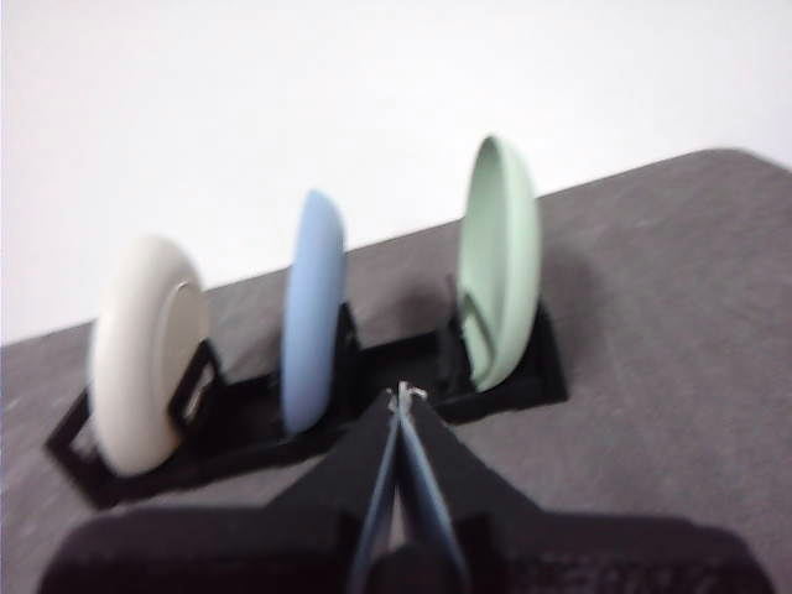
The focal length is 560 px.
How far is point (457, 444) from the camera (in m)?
0.101
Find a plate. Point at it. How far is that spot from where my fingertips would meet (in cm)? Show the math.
Where the fingertips would meet: at (405, 402), depth ≈ 13.4 cm
Plate: at (146, 350), depth ≈ 39.3 cm
Forward = object depth - fingertip depth = 39.3 - 13.4 = 25.9 cm
Right of the fingertips ≈ -18.2 cm
Down from the fingertips ≈ 1.3 cm
Distance = √(forward² + right² + down²) = √(25.9² + (-18.2)² + 1.3²) = 31.7 cm
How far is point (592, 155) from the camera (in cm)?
76.1
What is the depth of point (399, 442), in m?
0.111
